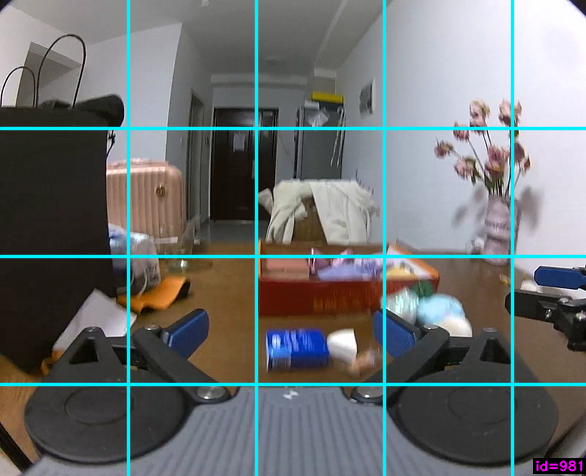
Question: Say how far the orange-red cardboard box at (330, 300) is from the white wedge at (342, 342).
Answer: Around 0.102 meters.

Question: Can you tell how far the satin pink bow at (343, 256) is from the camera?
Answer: About 0.608 meters from the camera.

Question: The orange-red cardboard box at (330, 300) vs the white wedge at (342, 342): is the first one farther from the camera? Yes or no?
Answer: Yes.

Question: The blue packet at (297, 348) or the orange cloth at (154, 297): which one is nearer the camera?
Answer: It looks like the blue packet is nearer.

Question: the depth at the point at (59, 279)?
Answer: Around 0.276 meters.

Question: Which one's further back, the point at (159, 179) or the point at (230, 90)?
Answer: Probably the point at (230, 90).

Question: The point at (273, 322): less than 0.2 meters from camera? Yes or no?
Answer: No.

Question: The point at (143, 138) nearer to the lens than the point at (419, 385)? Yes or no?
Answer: No.

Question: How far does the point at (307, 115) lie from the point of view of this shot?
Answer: Close to 3.013 meters.

